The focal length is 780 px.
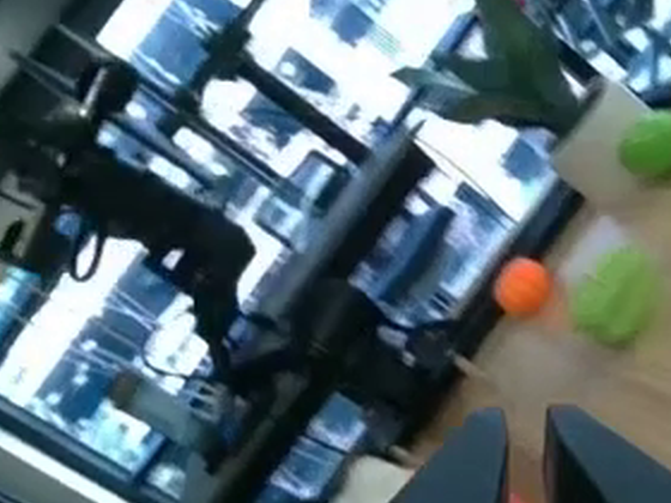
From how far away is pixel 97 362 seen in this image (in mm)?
3751

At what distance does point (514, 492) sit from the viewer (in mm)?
511

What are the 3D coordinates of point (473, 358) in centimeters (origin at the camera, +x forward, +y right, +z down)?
(77.1, 14.0, 10.7)

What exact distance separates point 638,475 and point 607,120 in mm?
669

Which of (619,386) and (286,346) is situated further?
(286,346)

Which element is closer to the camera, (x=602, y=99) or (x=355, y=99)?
(x=602, y=99)

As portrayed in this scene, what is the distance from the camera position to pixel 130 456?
3.760 meters

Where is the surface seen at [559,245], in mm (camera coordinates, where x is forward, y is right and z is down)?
(758, 224, -6)

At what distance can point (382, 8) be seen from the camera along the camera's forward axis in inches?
142.94

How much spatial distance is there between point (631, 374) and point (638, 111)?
311 millimetres

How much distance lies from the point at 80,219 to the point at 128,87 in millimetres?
118

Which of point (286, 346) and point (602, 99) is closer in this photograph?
point (602, 99)

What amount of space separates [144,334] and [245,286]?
310.6cm

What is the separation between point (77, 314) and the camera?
12.270 ft

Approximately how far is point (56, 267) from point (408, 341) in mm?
352

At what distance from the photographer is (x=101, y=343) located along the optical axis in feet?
12.307

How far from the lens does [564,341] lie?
59.9cm

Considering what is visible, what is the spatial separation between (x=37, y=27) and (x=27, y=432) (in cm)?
177.1

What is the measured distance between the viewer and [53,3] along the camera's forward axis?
352.1cm

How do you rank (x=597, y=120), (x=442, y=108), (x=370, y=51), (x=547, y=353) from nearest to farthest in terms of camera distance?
(x=547, y=353), (x=597, y=120), (x=442, y=108), (x=370, y=51)

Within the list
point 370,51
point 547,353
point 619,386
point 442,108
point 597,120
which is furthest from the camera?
point 370,51

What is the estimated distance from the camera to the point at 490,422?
0.096m

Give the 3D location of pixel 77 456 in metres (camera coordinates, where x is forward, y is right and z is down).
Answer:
(3.731, -1.166, 0.948)
